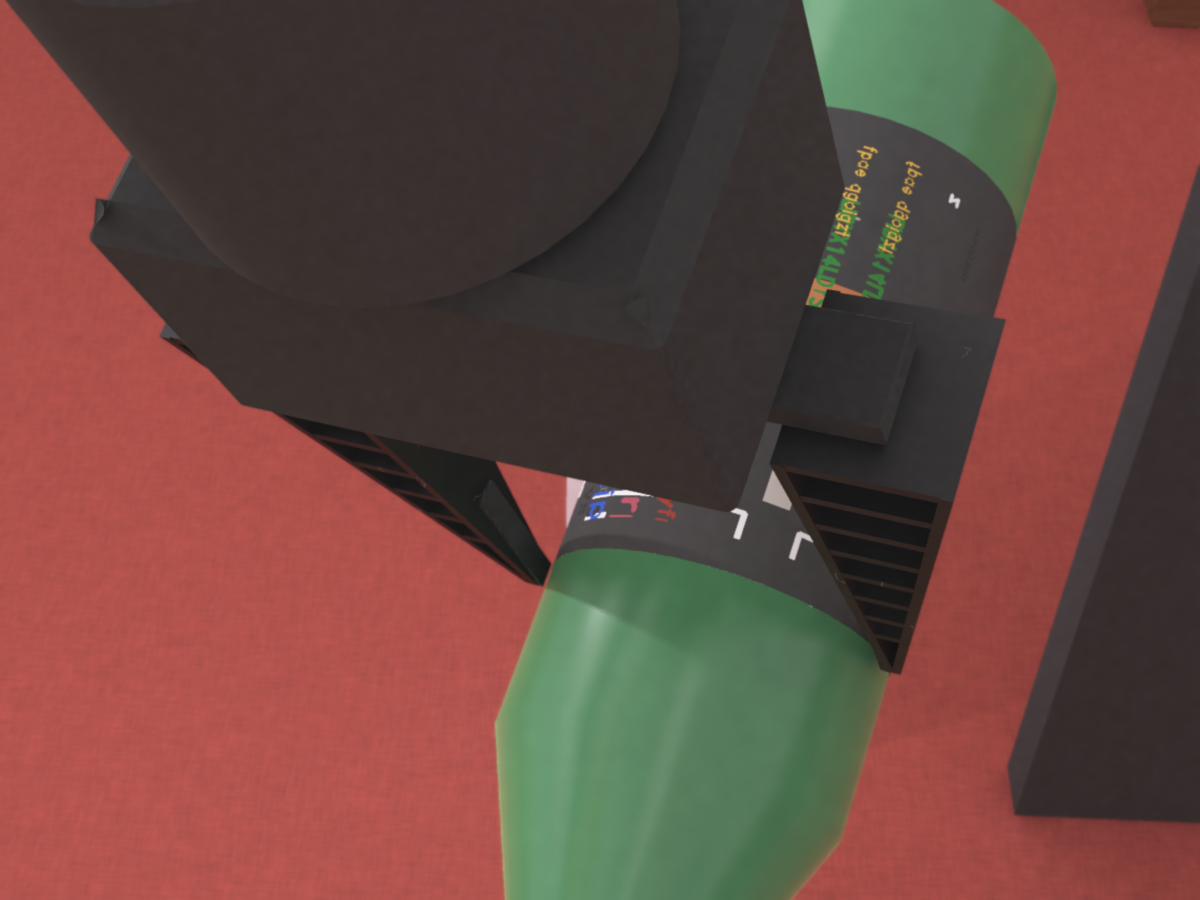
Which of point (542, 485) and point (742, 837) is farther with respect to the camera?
point (542, 485)

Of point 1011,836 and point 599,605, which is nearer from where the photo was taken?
point 599,605

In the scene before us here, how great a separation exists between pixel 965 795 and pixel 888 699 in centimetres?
10.6

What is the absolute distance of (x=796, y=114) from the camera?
229mm

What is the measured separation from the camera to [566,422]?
0.230 m

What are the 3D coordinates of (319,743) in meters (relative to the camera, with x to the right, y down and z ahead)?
(-0.225, 0.236, 1.433)

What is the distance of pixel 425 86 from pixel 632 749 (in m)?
0.192

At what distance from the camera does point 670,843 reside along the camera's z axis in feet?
1.112

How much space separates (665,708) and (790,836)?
0.118 ft

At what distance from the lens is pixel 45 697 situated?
4.787ft

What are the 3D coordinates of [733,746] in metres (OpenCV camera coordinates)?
(0.025, 0.056, 0.340)

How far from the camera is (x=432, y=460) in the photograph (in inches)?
13.05

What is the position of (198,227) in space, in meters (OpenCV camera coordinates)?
(-0.046, -0.025, 0.204)

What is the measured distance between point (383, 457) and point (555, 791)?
7.4 cm

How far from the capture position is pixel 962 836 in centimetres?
138.4

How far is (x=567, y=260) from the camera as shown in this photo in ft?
0.669

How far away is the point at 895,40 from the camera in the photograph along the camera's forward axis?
39.7cm

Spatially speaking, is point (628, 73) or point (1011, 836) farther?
point (1011, 836)

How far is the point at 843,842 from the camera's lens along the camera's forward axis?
1378 millimetres

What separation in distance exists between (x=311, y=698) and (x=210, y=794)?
116 millimetres

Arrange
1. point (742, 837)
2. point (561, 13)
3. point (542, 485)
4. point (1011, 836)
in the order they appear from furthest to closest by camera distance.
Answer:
point (542, 485)
point (1011, 836)
point (742, 837)
point (561, 13)

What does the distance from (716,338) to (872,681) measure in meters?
0.164

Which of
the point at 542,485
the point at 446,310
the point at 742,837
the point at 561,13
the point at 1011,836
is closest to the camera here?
the point at 561,13
